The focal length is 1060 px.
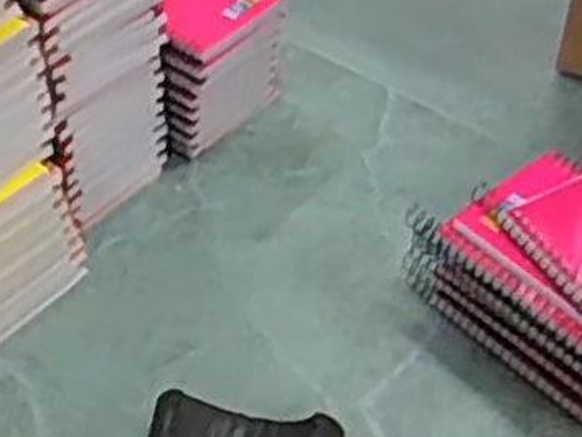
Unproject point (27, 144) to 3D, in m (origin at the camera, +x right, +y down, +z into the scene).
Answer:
(-0.146, -0.041, 0.590)

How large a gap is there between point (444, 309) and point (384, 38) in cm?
28.7

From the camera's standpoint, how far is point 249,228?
70.1cm

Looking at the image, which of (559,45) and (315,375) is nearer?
(315,375)

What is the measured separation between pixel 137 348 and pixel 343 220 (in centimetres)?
16.6

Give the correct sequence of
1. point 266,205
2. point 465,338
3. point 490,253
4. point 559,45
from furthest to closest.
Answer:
point 559,45
point 266,205
point 465,338
point 490,253

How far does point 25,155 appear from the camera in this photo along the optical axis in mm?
592

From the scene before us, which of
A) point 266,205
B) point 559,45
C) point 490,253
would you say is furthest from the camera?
point 559,45

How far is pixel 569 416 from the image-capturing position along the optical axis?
0.59m

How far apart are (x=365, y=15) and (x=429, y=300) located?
1.029 feet

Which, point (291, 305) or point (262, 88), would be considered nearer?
point (291, 305)

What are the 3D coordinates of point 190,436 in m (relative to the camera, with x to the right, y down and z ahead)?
(-0.053, 0.114, 0.550)

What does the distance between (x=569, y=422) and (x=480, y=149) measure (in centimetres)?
23.7

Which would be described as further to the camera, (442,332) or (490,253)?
(442,332)

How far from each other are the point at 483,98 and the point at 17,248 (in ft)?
1.21

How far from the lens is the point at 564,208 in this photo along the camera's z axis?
1.874 feet

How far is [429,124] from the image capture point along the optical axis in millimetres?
777

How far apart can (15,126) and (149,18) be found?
0.375 ft

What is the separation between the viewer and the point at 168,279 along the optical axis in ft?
2.18

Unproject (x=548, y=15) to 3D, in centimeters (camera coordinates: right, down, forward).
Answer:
(21.1, -16.6, 87.7)

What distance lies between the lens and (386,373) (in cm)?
61.2

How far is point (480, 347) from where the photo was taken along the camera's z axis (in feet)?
2.05

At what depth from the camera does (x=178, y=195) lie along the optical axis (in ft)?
2.36
